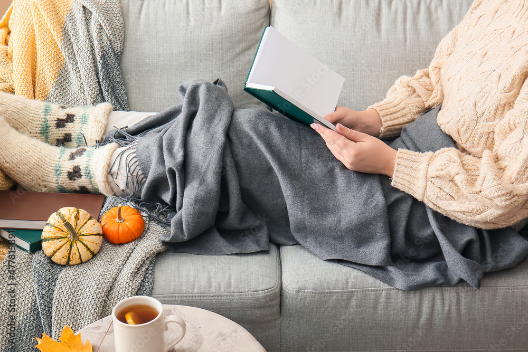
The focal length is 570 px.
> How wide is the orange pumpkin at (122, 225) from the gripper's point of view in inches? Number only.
3.1
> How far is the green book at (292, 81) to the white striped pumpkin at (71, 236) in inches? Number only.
19.1
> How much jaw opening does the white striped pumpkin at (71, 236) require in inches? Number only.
4.0
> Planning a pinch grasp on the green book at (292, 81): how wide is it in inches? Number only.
6.1
